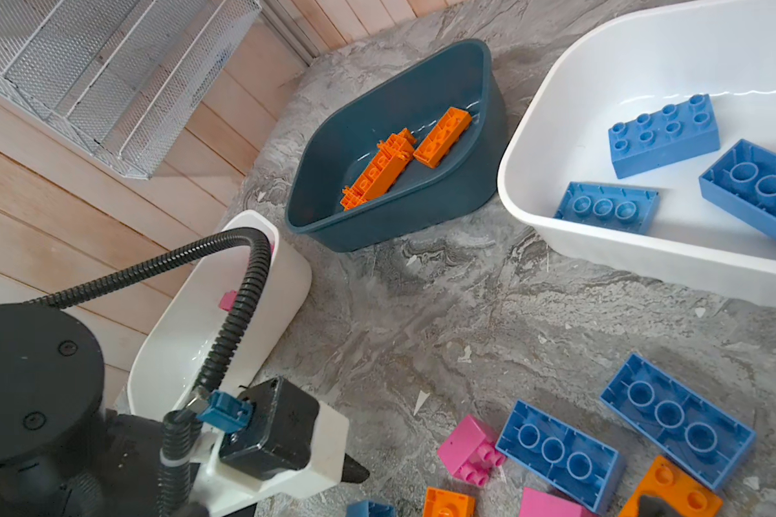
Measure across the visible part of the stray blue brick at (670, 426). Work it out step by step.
Physical size ≈ 3.2 cm
Edge pixels: (657, 445), (696, 393)
Size in pixels = √((696 - 657)² + (445 - 393)²) = 65 px
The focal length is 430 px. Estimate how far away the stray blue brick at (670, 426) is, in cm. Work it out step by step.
Depth = focal length × physical size / size in pixels = 430 × 3.2 / 65 = 21.2 cm
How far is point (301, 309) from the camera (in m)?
0.489
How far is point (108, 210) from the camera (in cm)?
69.9
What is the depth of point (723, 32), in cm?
27.2
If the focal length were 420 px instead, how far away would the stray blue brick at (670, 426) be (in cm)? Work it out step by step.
Depth = focal length × physical size / size in pixels = 420 × 3.2 / 65 = 20.7 cm
